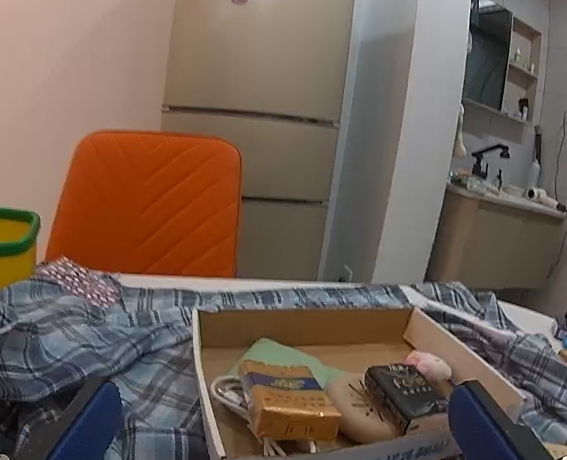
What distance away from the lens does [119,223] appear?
0.667 metres

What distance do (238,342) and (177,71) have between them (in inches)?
34.30

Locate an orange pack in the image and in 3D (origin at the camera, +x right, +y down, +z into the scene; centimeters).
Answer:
(293, 400), at (0.7, 10.6, 22.5)

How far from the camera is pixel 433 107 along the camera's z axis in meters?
1.272

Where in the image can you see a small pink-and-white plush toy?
(429,366)

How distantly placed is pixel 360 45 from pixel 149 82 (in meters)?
0.921

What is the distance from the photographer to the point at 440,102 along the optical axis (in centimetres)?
127.2

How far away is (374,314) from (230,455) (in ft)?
0.743

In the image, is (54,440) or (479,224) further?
(479,224)

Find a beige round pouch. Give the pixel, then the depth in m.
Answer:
[357, 410], 0.256 m

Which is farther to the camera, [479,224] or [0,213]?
[479,224]

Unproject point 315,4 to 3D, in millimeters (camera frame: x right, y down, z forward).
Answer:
(94, -675, 1013)

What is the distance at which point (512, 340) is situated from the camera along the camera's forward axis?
1.255 feet

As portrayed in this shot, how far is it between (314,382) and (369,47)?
156.5 cm

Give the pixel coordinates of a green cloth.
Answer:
(284,353)

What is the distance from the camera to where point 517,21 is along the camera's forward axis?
1.653 m

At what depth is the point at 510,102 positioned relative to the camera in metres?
1.798

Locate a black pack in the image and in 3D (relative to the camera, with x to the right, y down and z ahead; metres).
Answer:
(404, 391), at (0.088, 0.115, 0.253)

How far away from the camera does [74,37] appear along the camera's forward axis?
4.228 feet

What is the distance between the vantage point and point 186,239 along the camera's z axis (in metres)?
0.659

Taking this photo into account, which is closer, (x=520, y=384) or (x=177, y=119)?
(x=520, y=384)

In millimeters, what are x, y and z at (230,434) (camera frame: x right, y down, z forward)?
(-37, 141, 242)

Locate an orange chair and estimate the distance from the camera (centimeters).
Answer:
(151,208), 66.6 centimeters
